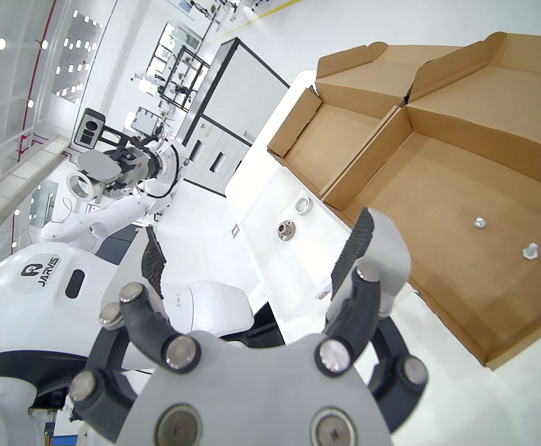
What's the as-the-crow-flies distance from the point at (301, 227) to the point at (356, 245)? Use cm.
43.6 cm

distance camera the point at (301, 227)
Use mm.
517 mm

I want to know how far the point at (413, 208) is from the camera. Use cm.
32.6 cm

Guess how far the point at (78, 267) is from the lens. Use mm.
420 mm

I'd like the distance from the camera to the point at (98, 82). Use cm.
463.2 cm

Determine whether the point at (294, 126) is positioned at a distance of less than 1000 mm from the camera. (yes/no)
yes

